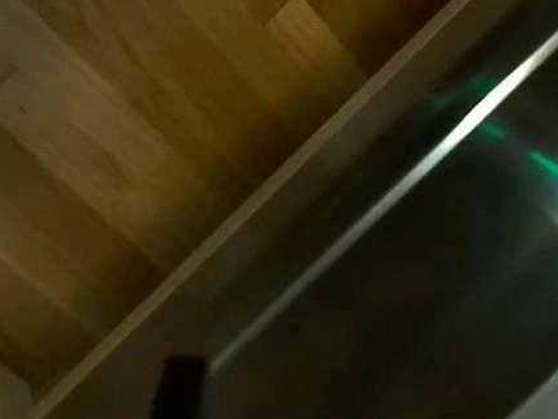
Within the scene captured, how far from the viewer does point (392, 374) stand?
34.6 cm

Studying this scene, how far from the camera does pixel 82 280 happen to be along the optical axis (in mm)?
1111

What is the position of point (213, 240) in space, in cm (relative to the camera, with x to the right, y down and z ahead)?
(-6.3, 3.0, 91.8)

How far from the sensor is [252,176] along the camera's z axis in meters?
1.141

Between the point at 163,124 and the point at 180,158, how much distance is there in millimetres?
44

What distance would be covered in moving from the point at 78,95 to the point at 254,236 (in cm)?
32.5

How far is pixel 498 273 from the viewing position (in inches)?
13.71

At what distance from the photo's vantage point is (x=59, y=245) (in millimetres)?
1090

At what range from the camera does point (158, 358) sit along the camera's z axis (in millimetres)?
778

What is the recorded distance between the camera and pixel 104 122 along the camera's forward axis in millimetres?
1068

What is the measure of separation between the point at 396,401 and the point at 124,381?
51.1 centimetres

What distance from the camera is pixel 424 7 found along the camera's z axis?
45.33 inches

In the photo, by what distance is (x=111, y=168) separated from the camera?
3.563 ft

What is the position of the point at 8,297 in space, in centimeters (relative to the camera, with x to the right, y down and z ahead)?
(-31.0, 10.2, 108.9)

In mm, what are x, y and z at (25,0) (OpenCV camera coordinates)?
(-262, -214, 1007)
